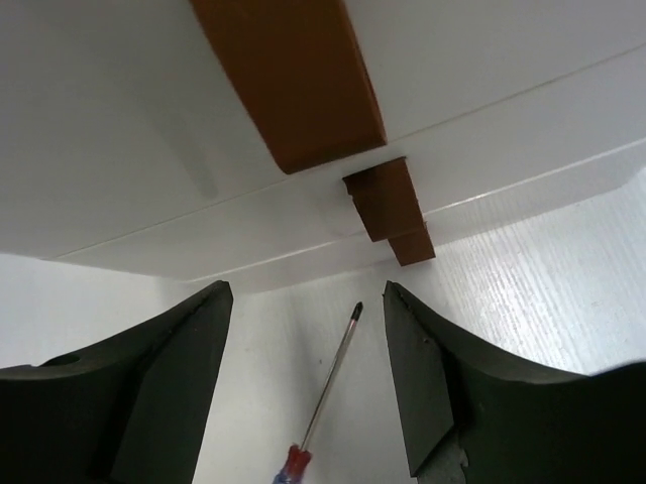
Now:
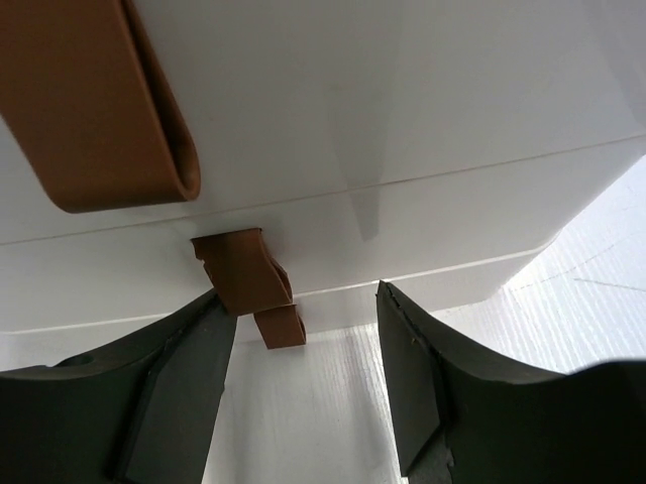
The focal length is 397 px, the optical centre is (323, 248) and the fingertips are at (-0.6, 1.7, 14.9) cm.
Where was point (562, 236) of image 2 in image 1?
out of view
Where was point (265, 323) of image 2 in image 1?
[398, 242]
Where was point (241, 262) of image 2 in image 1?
[384, 189]
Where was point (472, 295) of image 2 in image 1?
[605, 185]
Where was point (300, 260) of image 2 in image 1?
[431, 178]
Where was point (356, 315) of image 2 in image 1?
[480, 223]
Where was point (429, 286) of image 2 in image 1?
[554, 185]
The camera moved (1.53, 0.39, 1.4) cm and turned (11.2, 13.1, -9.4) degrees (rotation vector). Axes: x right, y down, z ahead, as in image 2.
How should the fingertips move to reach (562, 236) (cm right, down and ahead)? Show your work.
In image 1: out of view, so can't triangulate
Depth ≈ 25.0 cm
Right of the camera ≈ 15.3 cm
Down from the camera ≈ -0.7 cm
Offset = (right, down, depth) - fingertips = (15.3, -0.7, 25.0) - (-0.6, 1.7, 14.9) = (15.9, -2.4, 10.1) cm
Is that point where the fingertips would close? no
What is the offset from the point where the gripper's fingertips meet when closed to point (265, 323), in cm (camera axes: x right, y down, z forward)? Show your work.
In image 1: (398, 242)
Lens distortion: small
Corrected for the turn = (398, 242) rotated by (-11.2, -13.1, 9.4) degrees = (301, 325)
Parallax in x = 301 - 265 = 36 px
Pixels from centre = 301 - 323 = -22 px
Depth = (focal length * move right - pixels from centre * move ahead) / parallax = (397 * 1.53 - (-22) * 1.4) / 36 = (607.41 - (-30.8)) / 36 = 638.21 / 36 = 17.7 cm
Right of the camera = (x - centre x) * depth / focal length = (265 - 323) * 17.7 / 397 = -2.6 cm
Down from the camera = (y - centre y) * depth / focal length = (323 - 248) * 17.7 / 397 = 3.3 cm
Offset = (right, down, depth) - fingertips = (-2.6, 3.3, 17.7) - (-0.6, 1.7, 14.9) = (-2.0, 1.6, 2.8) cm
Is that point where the fingertips would close? no
